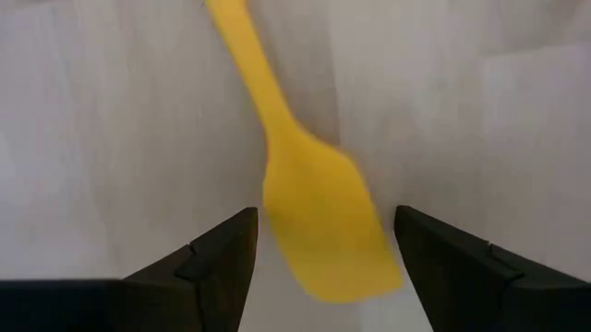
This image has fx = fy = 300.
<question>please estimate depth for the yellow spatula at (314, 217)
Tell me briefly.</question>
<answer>11.3cm from the camera.</answer>
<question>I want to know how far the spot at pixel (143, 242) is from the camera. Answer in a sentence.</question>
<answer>The depth is 13.2cm.</answer>
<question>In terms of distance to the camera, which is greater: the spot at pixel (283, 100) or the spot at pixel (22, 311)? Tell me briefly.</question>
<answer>The spot at pixel (283, 100), by depth.</answer>
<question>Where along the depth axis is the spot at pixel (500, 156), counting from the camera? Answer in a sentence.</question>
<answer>The depth is 10.1cm.</answer>
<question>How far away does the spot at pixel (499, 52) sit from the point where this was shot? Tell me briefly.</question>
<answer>9.4cm.</answer>
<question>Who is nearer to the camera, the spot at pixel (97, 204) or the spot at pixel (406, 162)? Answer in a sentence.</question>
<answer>It's the spot at pixel (406, 162).</answer>
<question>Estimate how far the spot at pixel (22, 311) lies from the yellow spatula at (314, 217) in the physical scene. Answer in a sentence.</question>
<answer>My estimate is 8.7cm.</answer>
